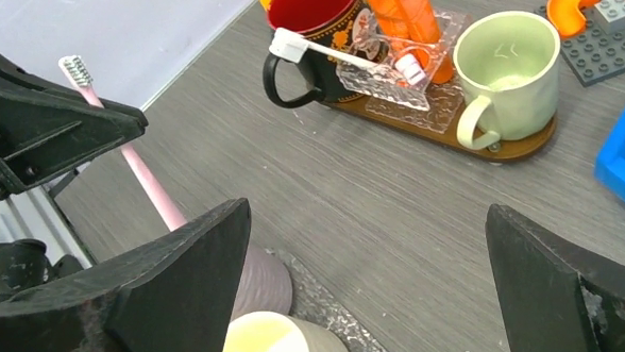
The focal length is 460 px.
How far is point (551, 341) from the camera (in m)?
0.095
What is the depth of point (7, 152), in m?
0.281
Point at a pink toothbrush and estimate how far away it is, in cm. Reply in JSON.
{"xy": [71, 64], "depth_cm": 28.8}
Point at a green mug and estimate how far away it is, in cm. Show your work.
Location: (507, 47)
Edge pixels: (504, 12), (511, 139)
Apparent size = sqrt((511 - 504)^2 + (139 - 12)^2) = 127 px
Actual size: about 11.5 cm
Distance = focal length * actual size / apparent size = 460 * 11.5 / 127 = 41.7 cm
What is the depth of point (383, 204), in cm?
48.0
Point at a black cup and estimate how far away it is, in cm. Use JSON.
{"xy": [319, 7], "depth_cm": 53.2}
